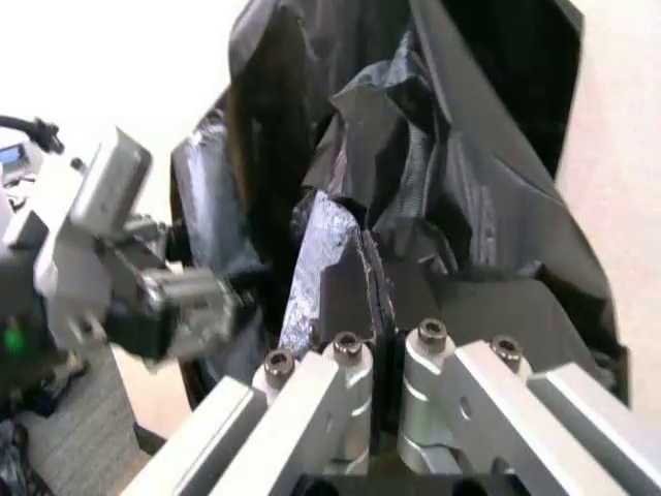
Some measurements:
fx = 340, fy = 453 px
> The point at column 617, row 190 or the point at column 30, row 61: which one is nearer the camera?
the point at column 617, row 190
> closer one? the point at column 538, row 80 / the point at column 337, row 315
the point at column 337, row 315
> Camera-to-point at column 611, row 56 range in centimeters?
23.0 centimetres
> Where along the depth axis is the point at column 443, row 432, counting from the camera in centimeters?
9.2 centimetres
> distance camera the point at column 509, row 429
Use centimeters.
6.4 centimetres
